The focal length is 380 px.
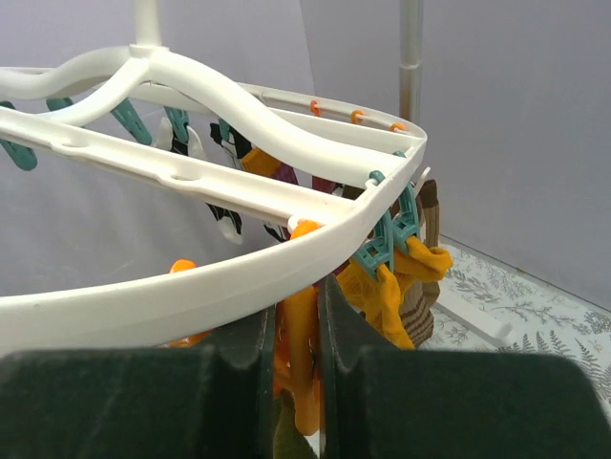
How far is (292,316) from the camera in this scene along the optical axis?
115 millimetres

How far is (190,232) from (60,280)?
0.203 meters

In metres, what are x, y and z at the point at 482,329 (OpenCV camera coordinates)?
(0.255, 0.138, 0.537)

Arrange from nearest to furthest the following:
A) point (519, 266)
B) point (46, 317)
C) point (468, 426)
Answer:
1. point (468, 426)
2. point (46, 317)
3. point (519, 266)

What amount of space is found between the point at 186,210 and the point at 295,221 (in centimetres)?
52.9

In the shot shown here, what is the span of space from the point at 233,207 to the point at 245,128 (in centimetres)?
7.2

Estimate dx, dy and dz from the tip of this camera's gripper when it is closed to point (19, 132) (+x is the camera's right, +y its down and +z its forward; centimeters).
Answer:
(-14.4, -7.1, 3.9)

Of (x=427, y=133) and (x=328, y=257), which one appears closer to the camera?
(x=328, y=257)

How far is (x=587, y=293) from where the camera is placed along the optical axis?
1.862 feet

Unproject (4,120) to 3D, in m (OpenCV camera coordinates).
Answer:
(-0.162, -0.061, 0.199)

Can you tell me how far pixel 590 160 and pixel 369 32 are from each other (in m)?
0.349

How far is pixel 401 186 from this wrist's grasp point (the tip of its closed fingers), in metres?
0.077

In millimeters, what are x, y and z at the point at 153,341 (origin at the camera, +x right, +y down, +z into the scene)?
(-35, 25, 86)

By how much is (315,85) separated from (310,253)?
673 mm

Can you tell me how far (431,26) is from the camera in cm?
49.9

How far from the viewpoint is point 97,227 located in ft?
1.737

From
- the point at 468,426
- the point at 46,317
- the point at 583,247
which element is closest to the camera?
the point at 468,426

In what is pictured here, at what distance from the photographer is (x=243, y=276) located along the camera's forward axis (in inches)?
3.72

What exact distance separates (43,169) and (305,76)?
455 mm

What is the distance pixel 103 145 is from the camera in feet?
0.597

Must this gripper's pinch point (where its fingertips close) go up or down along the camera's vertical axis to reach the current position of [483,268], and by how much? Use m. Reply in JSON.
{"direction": "down", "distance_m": 0.039}

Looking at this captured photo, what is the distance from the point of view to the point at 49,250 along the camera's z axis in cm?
49.5

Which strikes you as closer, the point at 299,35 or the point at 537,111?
the point at 537,111

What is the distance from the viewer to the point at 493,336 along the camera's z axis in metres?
0.526

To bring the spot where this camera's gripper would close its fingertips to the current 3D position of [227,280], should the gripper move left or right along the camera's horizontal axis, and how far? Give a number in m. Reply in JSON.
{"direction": "left", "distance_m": 0.018}

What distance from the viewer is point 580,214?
50.7 cm

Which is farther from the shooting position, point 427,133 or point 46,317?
point 427,133
